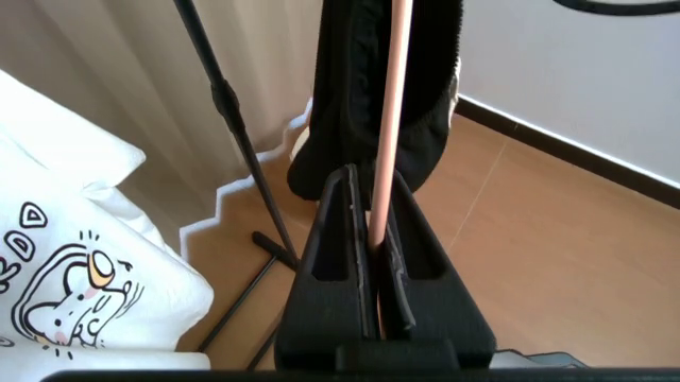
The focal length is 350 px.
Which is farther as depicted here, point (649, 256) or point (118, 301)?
point (649, 256)

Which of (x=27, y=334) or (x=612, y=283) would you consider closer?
(x=27, y=334)

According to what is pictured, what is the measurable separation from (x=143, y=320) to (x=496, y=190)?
4.123ft

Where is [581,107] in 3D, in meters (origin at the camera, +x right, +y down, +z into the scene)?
(0.857, -0.283, 1.198)

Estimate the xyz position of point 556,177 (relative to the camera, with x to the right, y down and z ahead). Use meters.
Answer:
(0.876, -0.044, 1.369)

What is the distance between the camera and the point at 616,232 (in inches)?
48.62

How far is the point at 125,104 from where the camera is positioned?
2.563 ft

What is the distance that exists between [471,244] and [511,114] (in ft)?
1.865

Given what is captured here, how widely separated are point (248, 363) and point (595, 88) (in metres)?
1.419

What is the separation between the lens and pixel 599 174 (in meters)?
1.343

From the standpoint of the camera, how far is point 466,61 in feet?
4.411

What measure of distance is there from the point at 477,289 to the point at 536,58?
0.810 meters

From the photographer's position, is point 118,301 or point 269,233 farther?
point 269,233

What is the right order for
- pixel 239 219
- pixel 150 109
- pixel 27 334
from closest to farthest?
pixel 27 334 < pixel 150 109 < pixel 239 219

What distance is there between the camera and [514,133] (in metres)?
1.445

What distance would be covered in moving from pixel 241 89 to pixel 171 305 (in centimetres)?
68.9

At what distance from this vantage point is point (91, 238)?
0.478 meters

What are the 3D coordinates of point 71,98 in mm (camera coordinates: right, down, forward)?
(-527, -180, 682)

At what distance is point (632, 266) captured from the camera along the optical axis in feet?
3.833

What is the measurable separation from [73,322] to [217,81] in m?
0.369

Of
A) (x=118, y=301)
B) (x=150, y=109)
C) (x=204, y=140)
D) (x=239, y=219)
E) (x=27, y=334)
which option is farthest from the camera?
(x=239, y=219)

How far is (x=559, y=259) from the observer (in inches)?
47.24

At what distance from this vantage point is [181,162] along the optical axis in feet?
3.388
